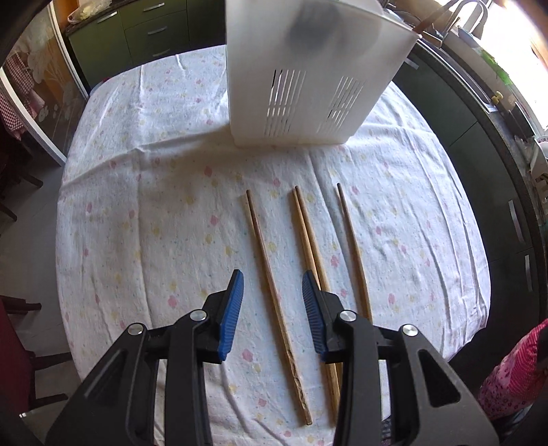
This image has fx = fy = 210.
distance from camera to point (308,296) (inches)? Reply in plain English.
The camera is separated from point (308,296) by 3.8 inches.
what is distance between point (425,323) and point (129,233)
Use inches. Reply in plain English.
Straight-line distance, point (425,323) to point (129,233): 12.7 inches.
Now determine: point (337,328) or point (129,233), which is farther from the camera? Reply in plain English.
Given point (337,328) and point (129,233), the farther one from the lens is point (129,233).
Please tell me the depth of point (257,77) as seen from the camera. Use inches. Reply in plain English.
The distance between the lens and point (257,77) is 4.8 inches.
